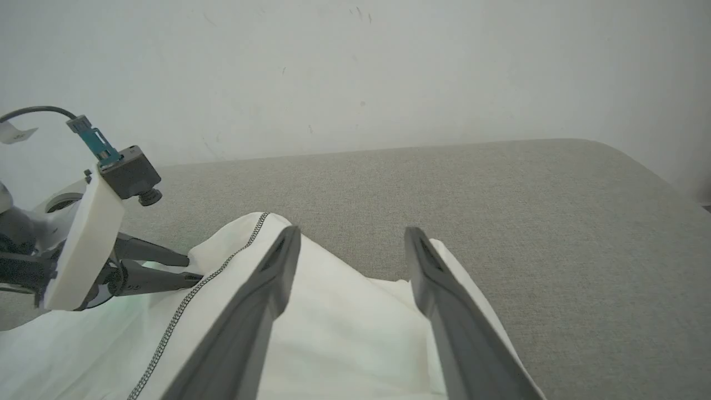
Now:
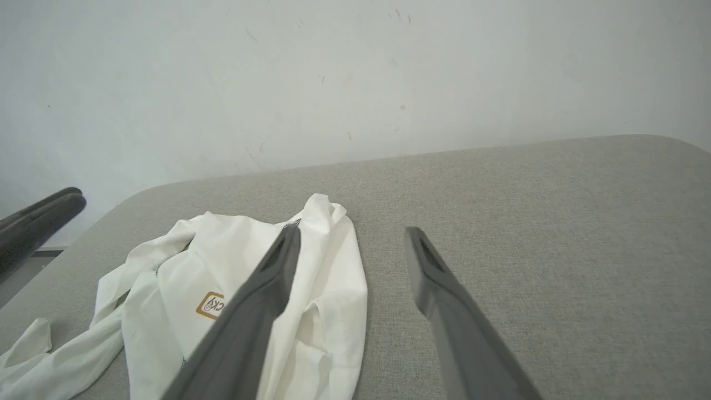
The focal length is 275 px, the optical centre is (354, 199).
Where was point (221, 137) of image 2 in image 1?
[175, 124]
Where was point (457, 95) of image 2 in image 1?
[414, 94]
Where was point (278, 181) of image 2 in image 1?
[233, 171]
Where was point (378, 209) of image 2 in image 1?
[333, 199]
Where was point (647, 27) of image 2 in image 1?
[583, 42]
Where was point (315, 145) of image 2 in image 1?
[275, 137]
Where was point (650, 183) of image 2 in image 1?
[576, 180]
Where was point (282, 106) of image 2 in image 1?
[241, 96]
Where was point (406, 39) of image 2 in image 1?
[367, 37]
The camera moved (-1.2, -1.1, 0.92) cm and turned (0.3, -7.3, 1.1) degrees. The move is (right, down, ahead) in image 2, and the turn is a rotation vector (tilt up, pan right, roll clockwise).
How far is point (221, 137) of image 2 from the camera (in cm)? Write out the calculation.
In image 1: (175, 124)
Lens distortion: small
Corrected for the turn = (175, 124) rotated by (-0.3, 7.3, -1.1) degrees = (220, 134)
Parallax in y = 134 - 137 = -3 px, too small to triangulate
Depth: about 67.2 cm
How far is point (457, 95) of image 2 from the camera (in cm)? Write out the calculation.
In image 1: (414, 94)
Lens distortion: small
Corrected for the turn = (414, 94) rotated by (-0.3, 7.3, -1.1) degrees = (450, 90)
Parallax in x = 450 - 457 = -7 px, too small to triangulate
Depth: about 53.3 cm
